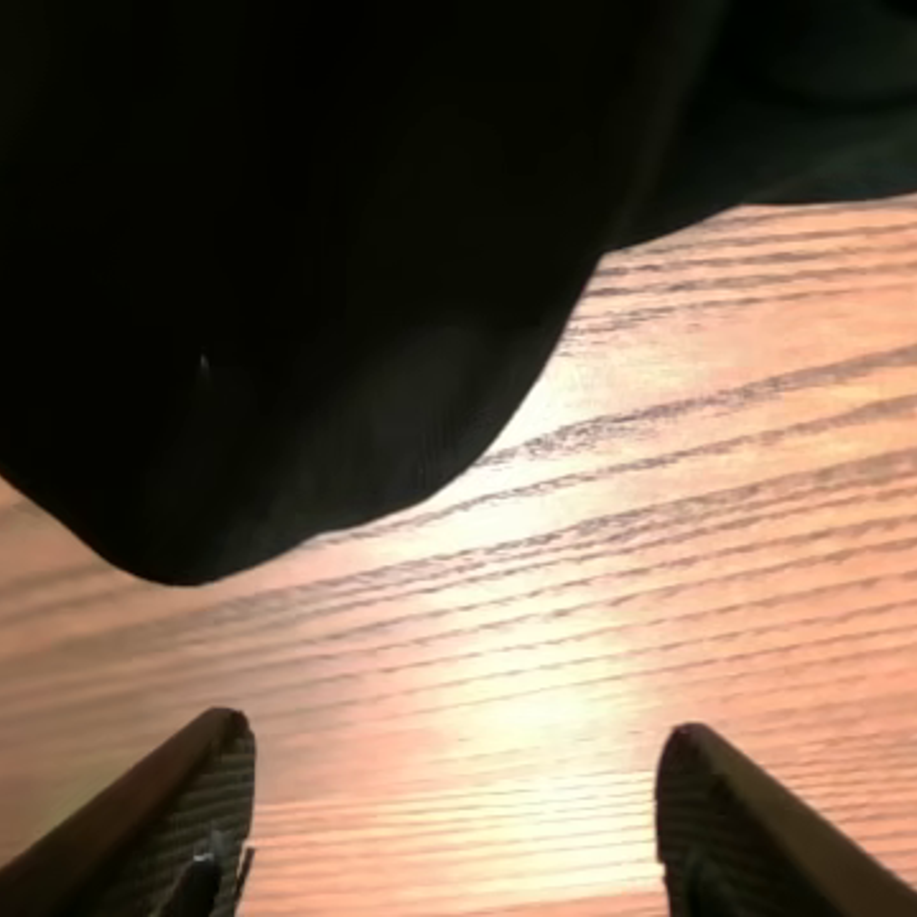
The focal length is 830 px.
Question: need to line up on the dark fabric seen at 207,230, how much each way
Answer: Just 3.3 centimetres left and 5.1 centimetres up.

